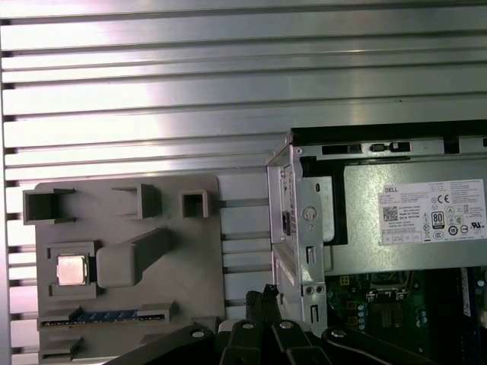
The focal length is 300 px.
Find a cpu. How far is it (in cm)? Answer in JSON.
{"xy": [72, 269], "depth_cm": 34.2}
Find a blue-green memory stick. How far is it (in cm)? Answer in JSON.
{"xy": [107, 315], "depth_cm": 34.4}
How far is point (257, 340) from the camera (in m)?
0.100
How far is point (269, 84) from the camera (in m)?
0.374
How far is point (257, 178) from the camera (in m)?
0.370
